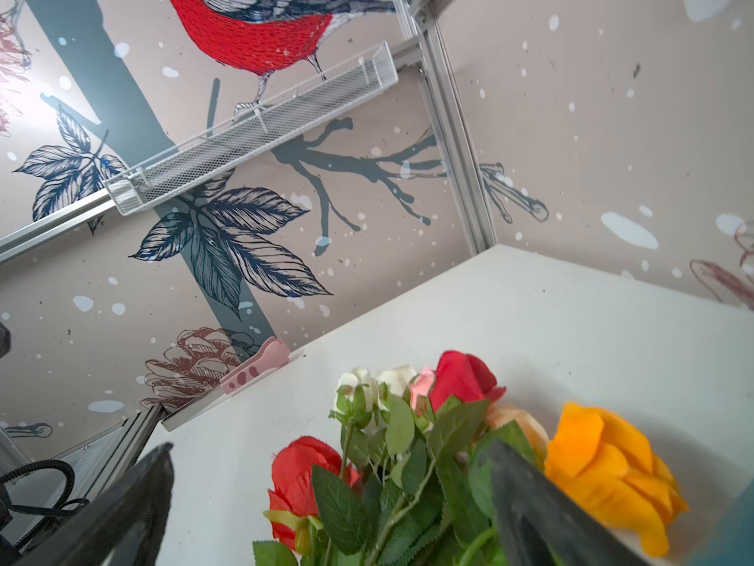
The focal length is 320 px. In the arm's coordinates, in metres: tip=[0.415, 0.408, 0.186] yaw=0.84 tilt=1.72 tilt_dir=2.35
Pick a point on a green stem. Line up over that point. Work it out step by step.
Green stem: pixel (486, 535)
Where the gripper would land: below the image
Gap right in the image ≈ 0.044 m
Gap up in the image ≈ 0.063 m
Image right, in the arm's axes = (cos(yaw), sin(yaw)) = (cos(0.84), sin(0.84)) = (0.667, 0.745)
Image up, in the arm's axes = (-sin(yaw), cos(yaw)) = (-0.745, 0.667)
Move = gap right · image right + gap up · image up = 0.044 · (0.667, 0.745) + 0.063 · (-0.745, 0.667) = (-0.018, 0.075) m
Target = tip + move = (0.415, 0.408) + (-0.018, 0.075) = (0.397, 0.483) m
Length of the move = √((-0.018)² + 0.075²) = 0.077 m
Lined up already (within 0.02 m)? 0.077 ≥ 0.02, so no
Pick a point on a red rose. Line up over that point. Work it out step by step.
Red rose: pixel (467, 380)
Where the gripper would land: below the image
Gap right in the image ≈ 0.074 m
Gap up in the image ≈ 0.131 m
Image right, in the arm's axes = (cos(yaw), sin(yaw)) = (cos(0.84), sin(0.84)) = (0.667, 0.745)
Image up, in the arm's axes = (-sin(yaw), cos(yaw)) = (-0.745, 0.667)
Move = gap right · image right + gap up · image up = 0.074 · (0.667, 0.745) + 0.131 · (-0.745, 0.667) = (-0.048, 0.143) m
Target = tip + move = (0.415, 0.408) + (-0.048, 0.143) = (0.367, 0.551) m
Length of the move = √((-0.048)² + 0.143²) = 0.151 m
Lined up already (within 0.02 m)? 0.151 ≥ 0.02, so no
